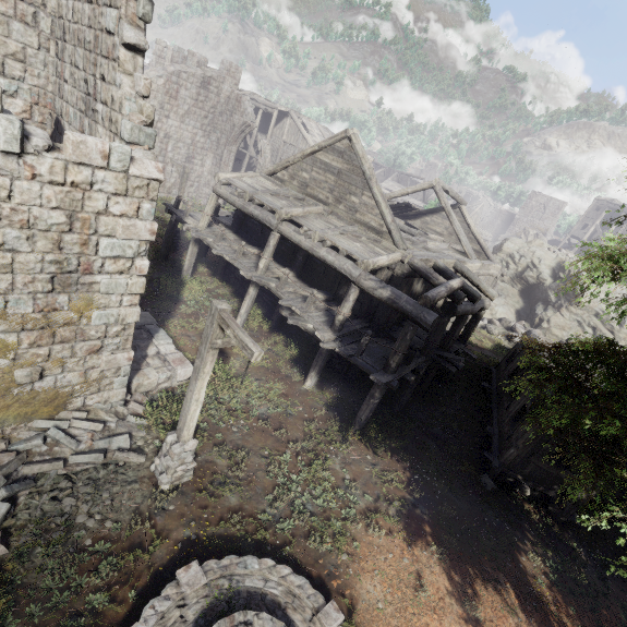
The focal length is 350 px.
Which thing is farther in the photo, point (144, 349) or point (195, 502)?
point (144, 349)

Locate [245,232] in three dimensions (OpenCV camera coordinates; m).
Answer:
(-3.45, -4.10, 17.96)

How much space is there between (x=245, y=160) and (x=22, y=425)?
39763mm

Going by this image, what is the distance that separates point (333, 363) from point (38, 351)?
34.0 feet

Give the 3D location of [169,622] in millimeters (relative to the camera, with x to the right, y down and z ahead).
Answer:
(-2388, 5124, 5583)

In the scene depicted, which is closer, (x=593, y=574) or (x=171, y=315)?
(x=593, y=574)

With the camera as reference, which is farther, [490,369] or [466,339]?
[490,369]

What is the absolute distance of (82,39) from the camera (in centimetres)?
784

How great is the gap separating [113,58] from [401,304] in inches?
354

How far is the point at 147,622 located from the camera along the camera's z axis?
212 inches

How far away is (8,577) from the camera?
572 cm

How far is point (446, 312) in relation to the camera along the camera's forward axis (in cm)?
1247

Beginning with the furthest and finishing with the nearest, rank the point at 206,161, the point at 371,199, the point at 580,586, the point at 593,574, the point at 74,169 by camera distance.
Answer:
the point at 206,161 → the point at 371,199 → the point at 593,574 → the point at 580,586 → the point at 74,169

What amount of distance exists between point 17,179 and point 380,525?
34.3ft

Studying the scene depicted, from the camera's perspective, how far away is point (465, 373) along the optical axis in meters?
18.8

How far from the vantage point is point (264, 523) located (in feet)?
26.3

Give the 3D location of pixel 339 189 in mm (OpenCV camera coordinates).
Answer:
(1093, -5171, 14776)

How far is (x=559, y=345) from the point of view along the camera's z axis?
8.64m

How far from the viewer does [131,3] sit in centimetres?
669

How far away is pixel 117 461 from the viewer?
26.9 ft

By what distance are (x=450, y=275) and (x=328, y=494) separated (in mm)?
9695

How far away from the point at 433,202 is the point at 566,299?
16.4 meters

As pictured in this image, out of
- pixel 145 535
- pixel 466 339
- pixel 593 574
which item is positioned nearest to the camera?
pixel 145 535
